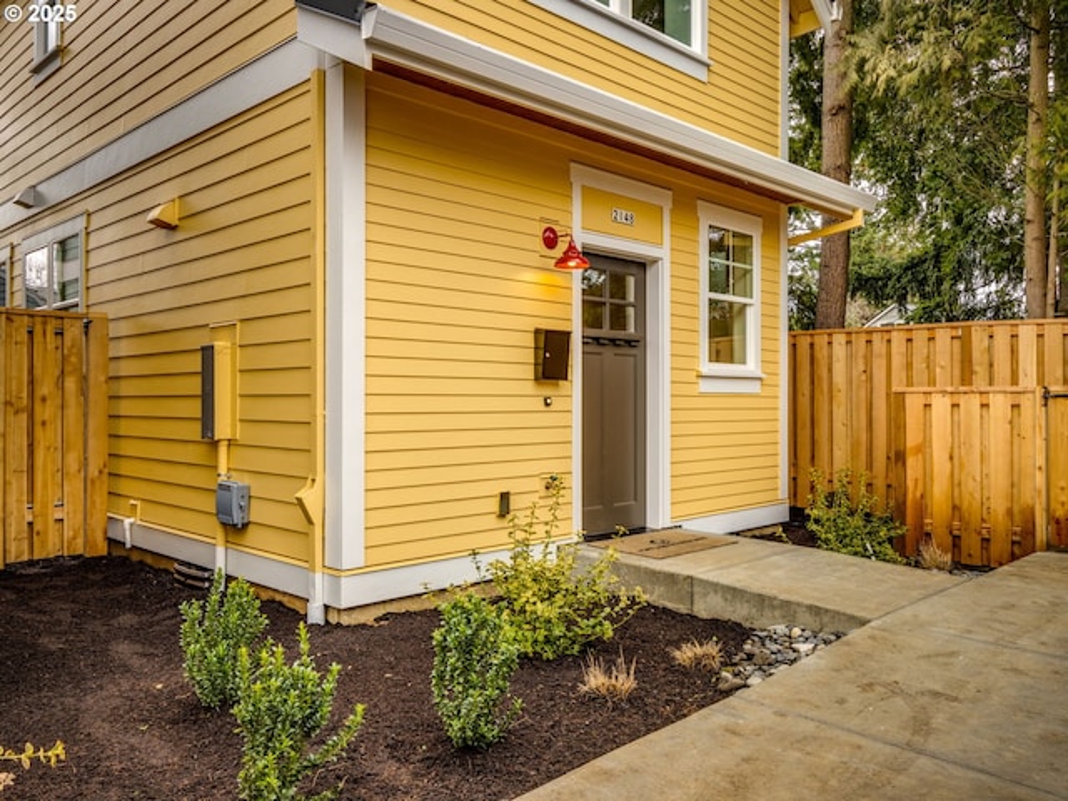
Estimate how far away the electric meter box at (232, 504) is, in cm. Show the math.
Edges: (232, 479), (232, 527)
True size: about 31.7 cm
Apparent size = 527 - 479 = 48 px
Focal length: about 780 px
Depth = focal length * true size / apparent size = 780 * 31.7 / 48 = 515.1 cm
